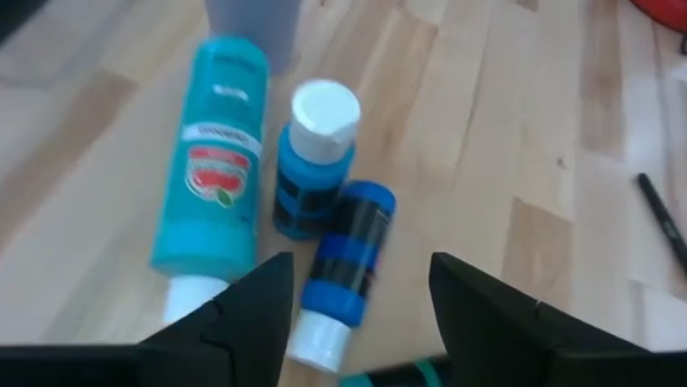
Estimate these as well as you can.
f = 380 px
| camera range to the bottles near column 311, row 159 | 15.6 centimetres |
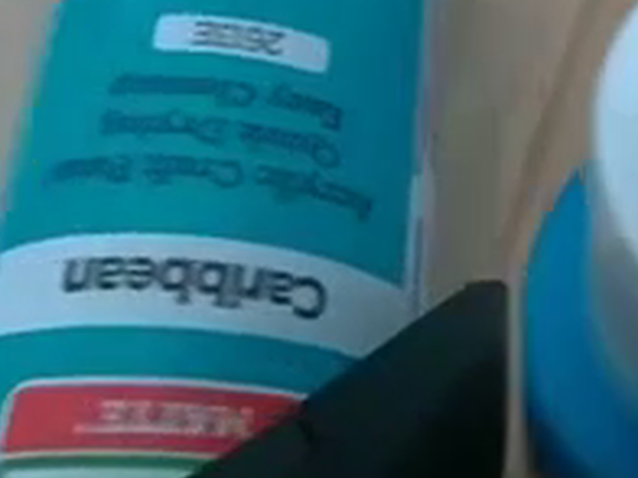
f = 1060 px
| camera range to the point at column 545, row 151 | 15.8 centimetres |
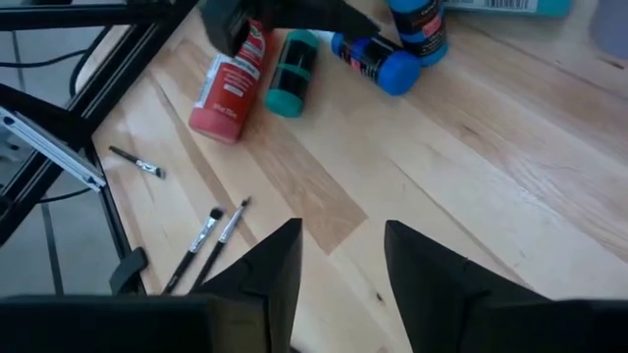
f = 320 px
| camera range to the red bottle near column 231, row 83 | 30.5 centimetres |
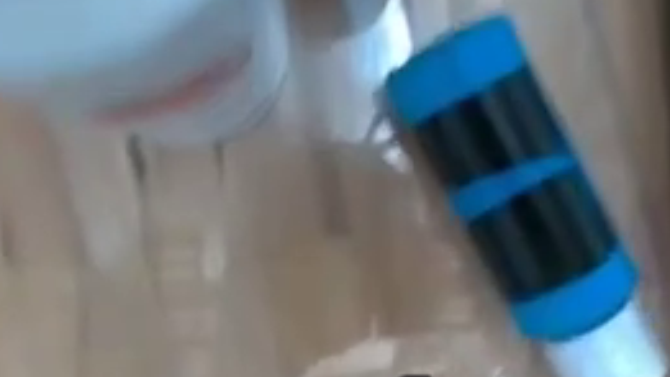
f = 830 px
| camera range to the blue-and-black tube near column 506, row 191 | 19.5 centimetres |
